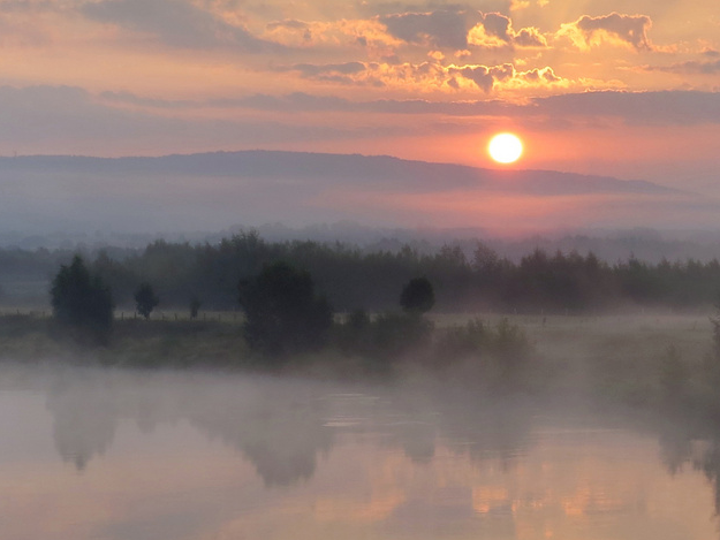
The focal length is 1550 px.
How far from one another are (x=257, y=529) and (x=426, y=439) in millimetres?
26101

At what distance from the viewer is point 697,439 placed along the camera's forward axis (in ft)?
240

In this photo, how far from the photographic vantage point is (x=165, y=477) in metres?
60.2

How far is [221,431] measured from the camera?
76.7 m

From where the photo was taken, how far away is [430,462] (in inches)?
2510

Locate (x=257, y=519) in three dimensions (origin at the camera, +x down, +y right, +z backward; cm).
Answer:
(790, -322, -4891)

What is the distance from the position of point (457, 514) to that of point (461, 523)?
1.88 meters

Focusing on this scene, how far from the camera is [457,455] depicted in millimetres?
65789

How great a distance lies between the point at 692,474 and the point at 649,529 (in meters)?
14.0

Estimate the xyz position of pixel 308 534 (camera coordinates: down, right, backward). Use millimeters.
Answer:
(7845, -1531, -45740)

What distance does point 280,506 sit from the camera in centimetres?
5179

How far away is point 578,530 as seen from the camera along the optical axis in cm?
4586

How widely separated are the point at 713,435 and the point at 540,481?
2065cm

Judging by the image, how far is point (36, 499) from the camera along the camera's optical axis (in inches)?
2149

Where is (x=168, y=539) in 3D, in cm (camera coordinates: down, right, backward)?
(792, -560, -4568)

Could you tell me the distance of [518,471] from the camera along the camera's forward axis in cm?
6005
